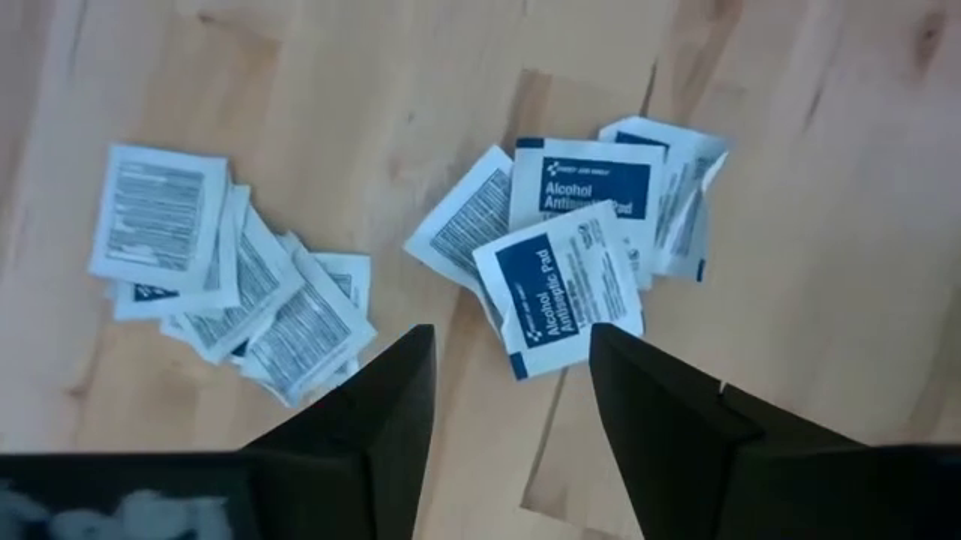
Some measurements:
If the white-blue square packet near [695, 150] swapped spots with whatever lies at the centre of the frame, would the white-blue square packet near [695, 150] head left or right?
Answer:
left
Ranking the objects by how close they appear to the image's bottom edge, closest first, does the white alcohol pad packet near [556, 269] rank above the white-blue square packet near [695, 150]?
Answer:
yes
With a dark bar growing down from the image's top, would the white alcohol pad packet near [556, 269] stay uncovered longer than the white-blue square packet near [695, 150]?
Answer:
yes
